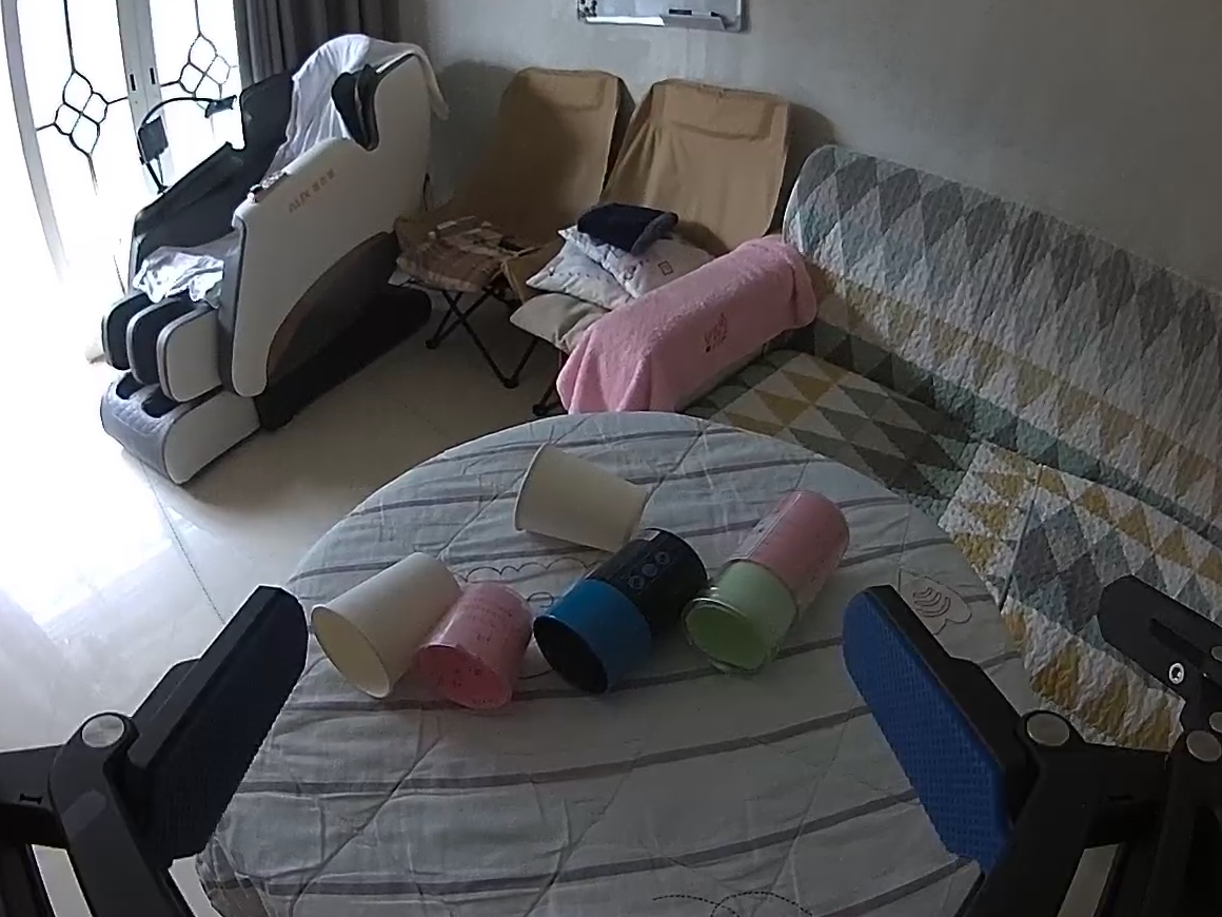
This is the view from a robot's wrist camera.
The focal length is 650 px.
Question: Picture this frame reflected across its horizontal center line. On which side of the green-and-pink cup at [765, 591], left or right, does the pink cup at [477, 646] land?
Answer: left

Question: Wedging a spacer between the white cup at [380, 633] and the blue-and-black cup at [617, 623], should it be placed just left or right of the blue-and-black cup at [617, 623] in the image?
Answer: left

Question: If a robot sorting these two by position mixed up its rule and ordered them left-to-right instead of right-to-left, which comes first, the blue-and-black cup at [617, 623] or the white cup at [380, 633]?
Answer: the white cup

